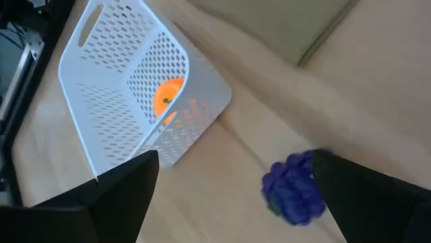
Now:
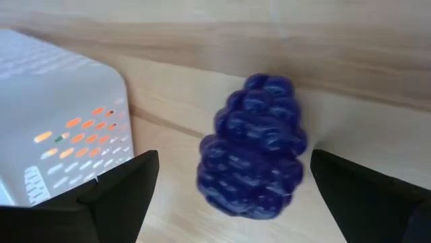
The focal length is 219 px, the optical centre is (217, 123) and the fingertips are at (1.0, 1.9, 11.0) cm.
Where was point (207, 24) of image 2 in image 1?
[309, 107]
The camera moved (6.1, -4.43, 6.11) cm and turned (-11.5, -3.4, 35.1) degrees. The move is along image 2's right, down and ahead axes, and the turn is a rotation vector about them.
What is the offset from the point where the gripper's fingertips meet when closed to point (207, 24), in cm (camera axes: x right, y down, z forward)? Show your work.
In image 1: (309, 107)
Lens distortion: small
Without the rotation = (309, 107) rotated by (11.5, 3.4, -35.1) degrees = (288, 4)
Shift in x = 288 - 207 = 81 px
Pixels from centre = 288 - 217 = 71 px
Depth = (focal length · move right - pixels from centre · move ahead) / shift = (219 · 6.1 - 71 · 6.11) / 81 = (1335.9 - 433.81) / 81 = 902.09 / 81 = 11.1 cm
Right of the camera = (x - centre x) · depth / focal length = (207 - 217) · 11.1 / 219 = -0.5 cm
Down from the camera = (y - centre y) · depth / focal length = (24 - 123) · 11.1 / 219 = -5.0 cm
Offset = (right, down, depth) - fingertips = (-0.5, -5.0, 11.1) - (1.0, 1.9, 11.0) = (-1.5, -6.9, 0.1) cm
Between the fingers? no
